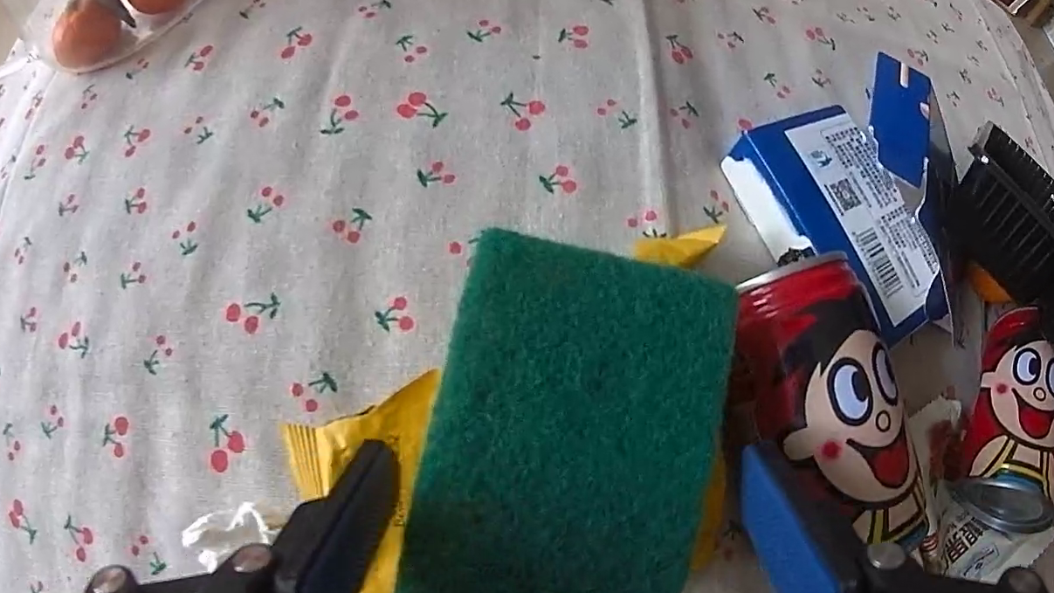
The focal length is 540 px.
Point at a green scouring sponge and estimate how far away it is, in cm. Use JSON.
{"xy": [580, 401], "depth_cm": 10.5}
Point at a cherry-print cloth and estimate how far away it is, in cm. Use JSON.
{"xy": [211, 239], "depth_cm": 15.1}
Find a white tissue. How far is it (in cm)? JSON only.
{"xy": [217, 534], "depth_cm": 11.0}
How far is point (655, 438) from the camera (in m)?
0.105
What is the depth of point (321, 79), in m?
0.173
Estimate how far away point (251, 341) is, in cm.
14.5
